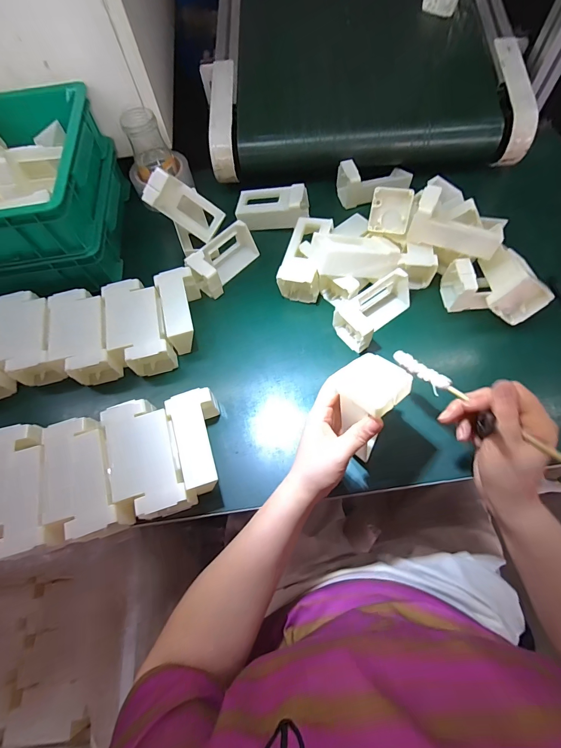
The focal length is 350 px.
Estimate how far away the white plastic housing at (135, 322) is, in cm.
47.4
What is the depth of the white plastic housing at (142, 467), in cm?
39.6
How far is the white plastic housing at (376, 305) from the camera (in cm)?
46.3
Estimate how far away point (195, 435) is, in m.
0.378
